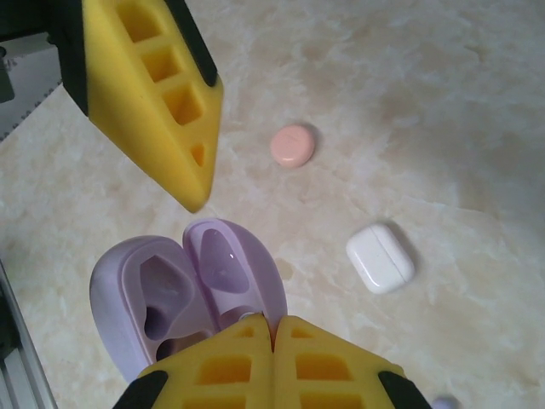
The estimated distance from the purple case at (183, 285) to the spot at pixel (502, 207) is 30.4 cm.
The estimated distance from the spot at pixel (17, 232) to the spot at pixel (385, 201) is 50.3 cm.
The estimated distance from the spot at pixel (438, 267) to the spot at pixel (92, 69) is 29.2 cm.
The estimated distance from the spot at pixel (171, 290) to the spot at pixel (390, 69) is 37.4 cm.
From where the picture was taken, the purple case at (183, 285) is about 8.7 cm away.
